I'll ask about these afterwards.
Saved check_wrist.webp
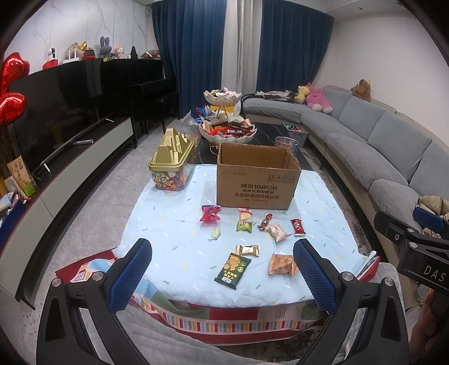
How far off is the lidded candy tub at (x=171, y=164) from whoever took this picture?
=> That's 53.5 centimetres.
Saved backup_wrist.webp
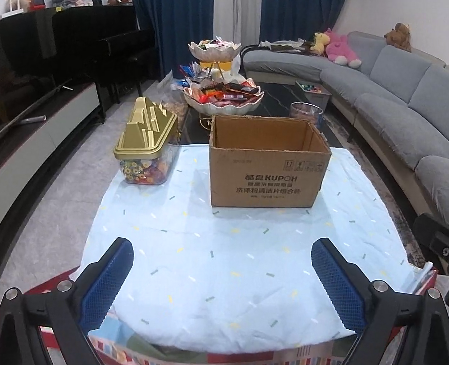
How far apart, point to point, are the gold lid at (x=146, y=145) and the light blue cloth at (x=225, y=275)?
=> Around 32.2 centimetres, point to point.
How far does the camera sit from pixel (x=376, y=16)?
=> Looks like 159.8 centimetres.
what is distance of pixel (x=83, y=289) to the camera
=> About 6.5 centimetres.
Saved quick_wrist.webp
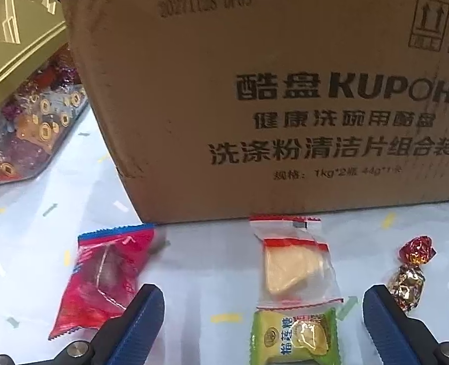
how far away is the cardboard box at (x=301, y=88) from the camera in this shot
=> About 11.9 centimetres.
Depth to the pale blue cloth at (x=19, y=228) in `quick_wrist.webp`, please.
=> I'd estimate 21.0 centimetres.
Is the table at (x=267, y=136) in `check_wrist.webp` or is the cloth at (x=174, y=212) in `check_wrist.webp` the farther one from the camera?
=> I'd go with the table.
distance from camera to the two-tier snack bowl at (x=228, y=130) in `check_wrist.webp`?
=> I'd say 75.5 centimetres.
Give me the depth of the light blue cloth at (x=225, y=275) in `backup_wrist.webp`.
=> It's 36.8 centimetres away.
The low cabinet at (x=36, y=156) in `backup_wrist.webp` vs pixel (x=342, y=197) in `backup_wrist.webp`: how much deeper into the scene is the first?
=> My estimate is 42.2 centimetres.
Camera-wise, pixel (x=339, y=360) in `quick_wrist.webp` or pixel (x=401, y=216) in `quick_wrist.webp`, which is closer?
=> That would be pixel (x=339, y=360) in `quick_wrist.webp`.
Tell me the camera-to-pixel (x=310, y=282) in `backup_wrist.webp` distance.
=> Estimated at 35.0 centimetres.
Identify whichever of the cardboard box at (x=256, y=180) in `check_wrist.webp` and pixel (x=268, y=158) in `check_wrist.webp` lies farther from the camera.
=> Pixel (x=268, y=158) in `check_wrist.webp` is further.
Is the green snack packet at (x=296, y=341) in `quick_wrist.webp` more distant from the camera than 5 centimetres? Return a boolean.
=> True
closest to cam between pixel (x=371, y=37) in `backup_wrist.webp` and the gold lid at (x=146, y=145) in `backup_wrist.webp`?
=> That would be the gold lid at (x=146, y=145) in `backup_wrist.webp`.
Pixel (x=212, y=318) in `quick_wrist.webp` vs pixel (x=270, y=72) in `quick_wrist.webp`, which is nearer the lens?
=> Looks like pixel (x=270, y=72) in `quick_wrist.webp`.
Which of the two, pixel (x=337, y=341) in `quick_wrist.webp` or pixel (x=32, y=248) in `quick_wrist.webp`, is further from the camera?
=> Pixel (x=32, y=248) in `quick_wrist.webp` sits farther back.
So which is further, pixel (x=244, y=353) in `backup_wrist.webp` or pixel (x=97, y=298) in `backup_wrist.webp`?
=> pixel (x=244, y=353) in `backup_wrist.webp`
